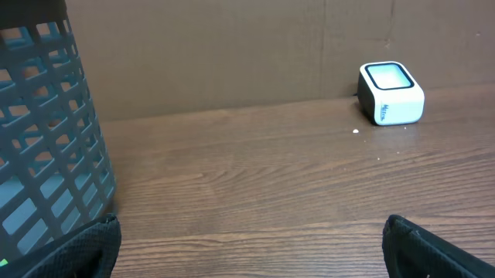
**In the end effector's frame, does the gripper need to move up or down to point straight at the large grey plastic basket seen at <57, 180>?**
Down

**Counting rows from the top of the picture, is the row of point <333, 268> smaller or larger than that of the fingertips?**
Larger

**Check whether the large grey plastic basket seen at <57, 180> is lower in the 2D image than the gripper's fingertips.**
Nope

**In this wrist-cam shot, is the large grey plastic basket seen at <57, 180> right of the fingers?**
Nope

